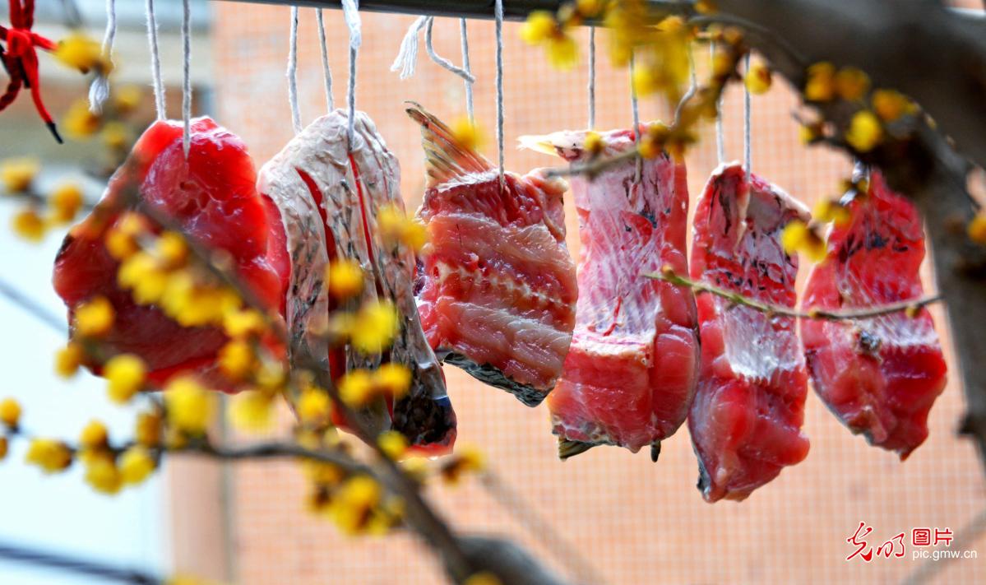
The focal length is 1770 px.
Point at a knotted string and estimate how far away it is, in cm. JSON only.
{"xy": [293, 72], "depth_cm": 128.3}
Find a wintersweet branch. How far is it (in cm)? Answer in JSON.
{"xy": [794, 312], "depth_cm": 115.9}
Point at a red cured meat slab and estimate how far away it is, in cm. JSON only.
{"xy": [744, 338], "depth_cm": 141.3}
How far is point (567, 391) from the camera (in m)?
1.343
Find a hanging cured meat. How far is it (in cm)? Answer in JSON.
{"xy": [349, 231], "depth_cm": 119.4}
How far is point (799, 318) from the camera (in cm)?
143.4
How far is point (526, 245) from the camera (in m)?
1.294
